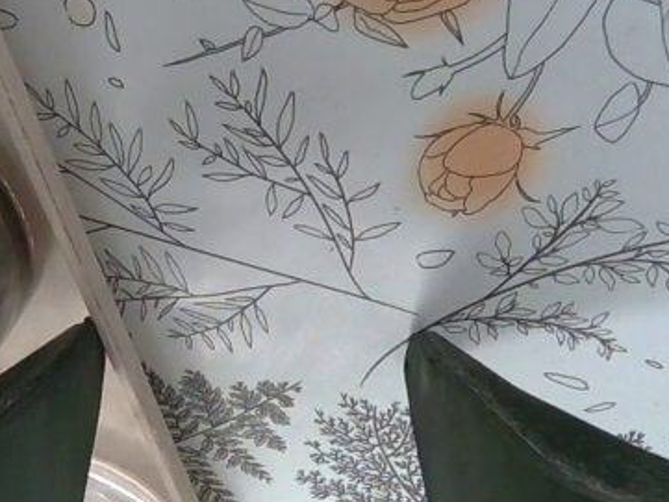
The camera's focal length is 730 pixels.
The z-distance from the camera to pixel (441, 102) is five inches.
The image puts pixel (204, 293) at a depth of six inches.
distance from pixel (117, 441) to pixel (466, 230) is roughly four inches
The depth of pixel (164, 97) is five inches.
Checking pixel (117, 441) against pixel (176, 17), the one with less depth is pixel (176, 17).
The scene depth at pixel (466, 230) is five inches.
